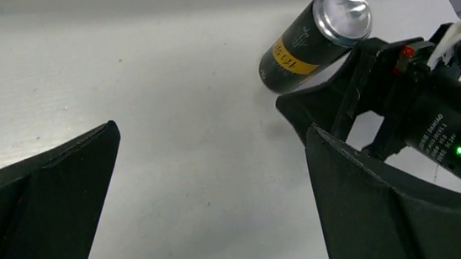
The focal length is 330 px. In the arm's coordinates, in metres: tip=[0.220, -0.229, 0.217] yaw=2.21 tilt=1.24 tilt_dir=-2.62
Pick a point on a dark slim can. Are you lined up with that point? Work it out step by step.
Dark slim can: pixel (335, 22)
Going straight down, the gripper lands at: (156, 174)
Error right in the picture ≈ 0.115 m
Error up in the picture ≈ 0.110 m
Picture right, in the arm's axes = (cos(yaw), sin(yaw)) = (cos(2.21), sin(2.21)) = (-0.597, 0.803)
Picture up, in the arm's axes = (-sin(yaw), cos(yaw)) = (-0.803, -0.597)
Move = error right × picture right + error up × picture up = 0.115 × (-0.597, 0.803) + 0.110 × (-0.803, -0.597) = (-0.157, 0.027) m
Target = tip + move = (0.220, -0.229) + (-0.157, 0.027) = (0.063, -0.202) m
Distance to move = √((-0.157)² + 0.027²) = 0.159 m
Lined up (within 0.02 m)? 0.159 ≥ 0.02, so no
